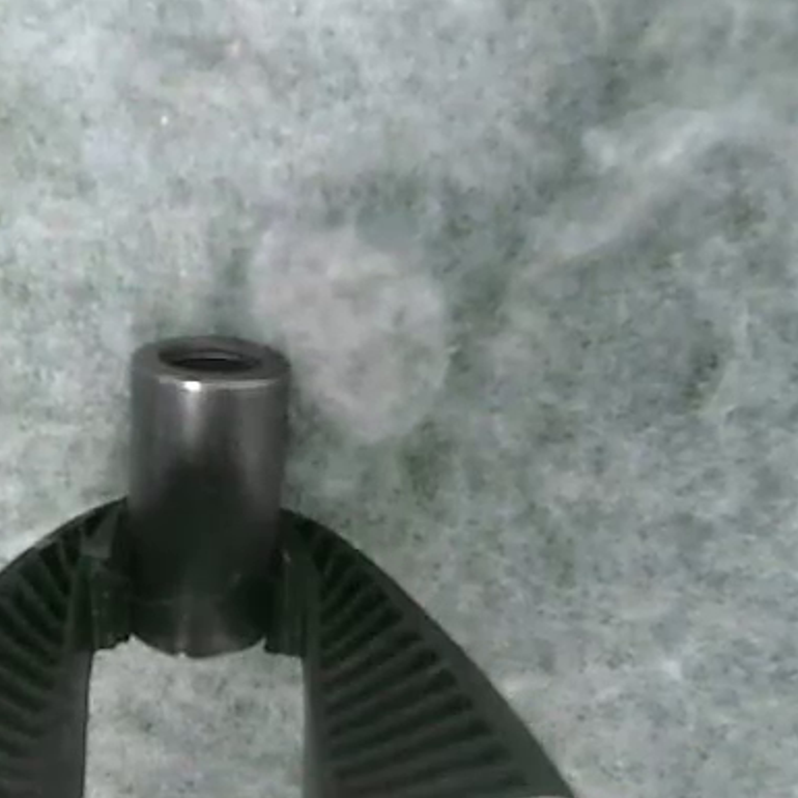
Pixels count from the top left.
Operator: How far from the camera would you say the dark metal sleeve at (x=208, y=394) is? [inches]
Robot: 4.2 inches
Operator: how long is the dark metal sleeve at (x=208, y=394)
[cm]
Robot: 4.0 centimetres
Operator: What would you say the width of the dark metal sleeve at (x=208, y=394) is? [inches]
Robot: 0.7 inches
